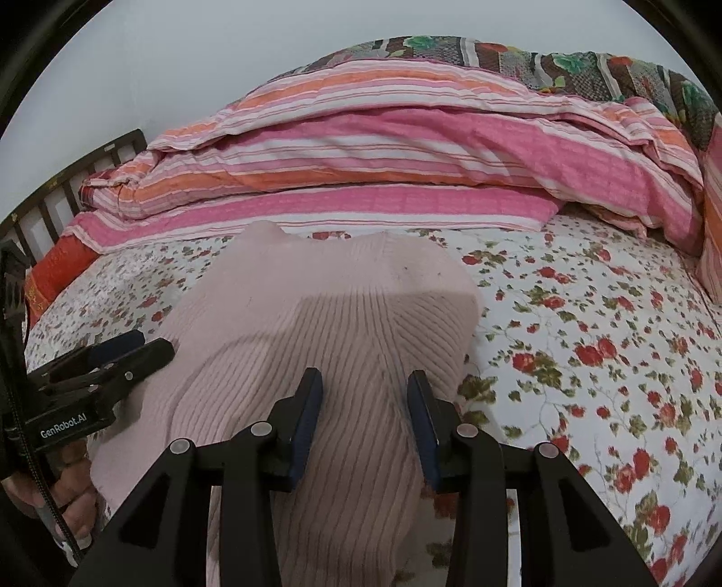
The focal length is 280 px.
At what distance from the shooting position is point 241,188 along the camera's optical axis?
1.378 ft

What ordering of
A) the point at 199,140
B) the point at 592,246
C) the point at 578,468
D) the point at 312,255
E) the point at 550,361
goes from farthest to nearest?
the point at 199,140, the point at 592,246, the point at 312,255, the point at 550,361, the point at 578,468

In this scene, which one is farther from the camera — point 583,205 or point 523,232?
point 583,205

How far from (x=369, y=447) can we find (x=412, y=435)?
0.058 feet

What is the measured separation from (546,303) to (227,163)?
49.6 centimetres

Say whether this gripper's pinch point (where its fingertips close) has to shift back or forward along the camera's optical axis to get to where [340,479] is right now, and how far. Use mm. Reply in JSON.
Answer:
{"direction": "back", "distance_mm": 40}

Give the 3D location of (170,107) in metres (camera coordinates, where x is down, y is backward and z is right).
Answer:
(-0.773, -0.652, -0.757)

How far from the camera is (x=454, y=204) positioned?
1.052 feet

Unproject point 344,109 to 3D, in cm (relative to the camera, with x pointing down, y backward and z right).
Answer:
(-26.5, -30.3, -3.0)

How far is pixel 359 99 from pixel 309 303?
0.297m

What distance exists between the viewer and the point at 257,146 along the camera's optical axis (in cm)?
36.3

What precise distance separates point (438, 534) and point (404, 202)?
1.120 ft

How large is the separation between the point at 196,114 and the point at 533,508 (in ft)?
3.828

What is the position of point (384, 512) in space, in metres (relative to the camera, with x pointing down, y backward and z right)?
(0.072, -0.078, 0.006)

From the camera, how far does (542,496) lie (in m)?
0.048

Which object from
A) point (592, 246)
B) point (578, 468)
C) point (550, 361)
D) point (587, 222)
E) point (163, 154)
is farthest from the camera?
point (163, 154)

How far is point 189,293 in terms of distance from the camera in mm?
198

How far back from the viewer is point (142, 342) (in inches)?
7.12

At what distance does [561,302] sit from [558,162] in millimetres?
200

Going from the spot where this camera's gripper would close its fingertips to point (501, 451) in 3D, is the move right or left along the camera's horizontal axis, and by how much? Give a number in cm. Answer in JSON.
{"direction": "right", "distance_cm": 3.8}

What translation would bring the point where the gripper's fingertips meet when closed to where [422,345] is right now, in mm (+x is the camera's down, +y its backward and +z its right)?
(-18, -6, 27)

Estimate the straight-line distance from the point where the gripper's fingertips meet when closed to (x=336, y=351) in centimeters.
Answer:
2.4

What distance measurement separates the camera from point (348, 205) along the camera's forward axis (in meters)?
0.353

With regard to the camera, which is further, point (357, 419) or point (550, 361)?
point (550, 361)

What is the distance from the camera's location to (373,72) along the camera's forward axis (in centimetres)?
29.8

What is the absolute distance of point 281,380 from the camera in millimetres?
127

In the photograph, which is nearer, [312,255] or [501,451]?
[501,451]
